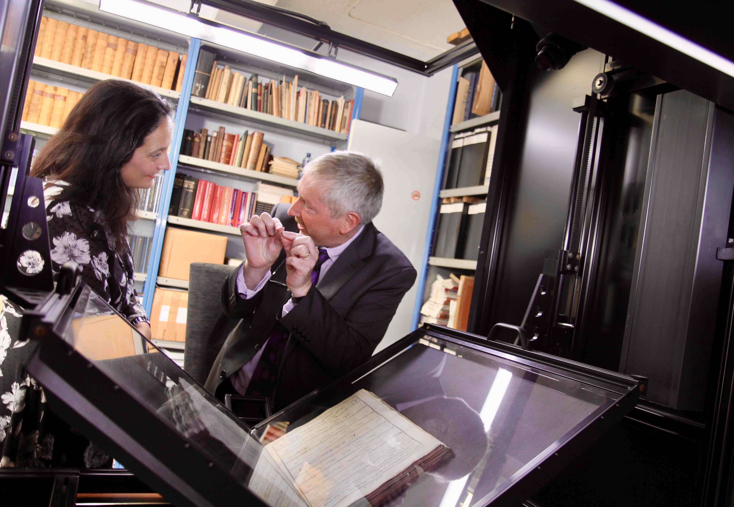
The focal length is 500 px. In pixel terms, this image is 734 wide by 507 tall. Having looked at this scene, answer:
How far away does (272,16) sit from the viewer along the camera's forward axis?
216 cm

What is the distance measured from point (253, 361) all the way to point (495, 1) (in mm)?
1237

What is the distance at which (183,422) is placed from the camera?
0.46 meters

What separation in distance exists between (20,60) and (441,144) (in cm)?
297

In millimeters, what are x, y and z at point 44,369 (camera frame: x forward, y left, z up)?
(324, 210, -75)

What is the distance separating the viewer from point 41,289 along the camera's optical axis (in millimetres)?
489

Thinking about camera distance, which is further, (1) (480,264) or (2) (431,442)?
(1) (480,264)

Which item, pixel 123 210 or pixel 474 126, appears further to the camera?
pixel 474 126

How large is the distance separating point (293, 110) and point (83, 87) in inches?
55.7

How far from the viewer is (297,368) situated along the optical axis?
4.62ft

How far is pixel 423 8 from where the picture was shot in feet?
11.9

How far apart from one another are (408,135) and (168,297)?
196 centimetres

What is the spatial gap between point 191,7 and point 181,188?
1493 mm

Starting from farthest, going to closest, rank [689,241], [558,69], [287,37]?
[287,37]
[558,69]
[689,241]

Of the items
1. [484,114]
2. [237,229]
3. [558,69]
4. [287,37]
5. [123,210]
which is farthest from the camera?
[287,37]

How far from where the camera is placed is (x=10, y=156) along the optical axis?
46 centimetres

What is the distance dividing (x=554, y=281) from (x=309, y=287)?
0.58m

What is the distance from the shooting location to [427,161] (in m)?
3.48

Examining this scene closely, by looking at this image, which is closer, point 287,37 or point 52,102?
point 52,102

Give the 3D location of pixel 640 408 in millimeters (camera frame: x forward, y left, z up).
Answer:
(999, -548, -309)

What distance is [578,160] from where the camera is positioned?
1256 millimetres

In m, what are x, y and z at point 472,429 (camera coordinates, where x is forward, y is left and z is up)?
(0.65, -0.14, -0.23)

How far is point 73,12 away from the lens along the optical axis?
10.7 feet
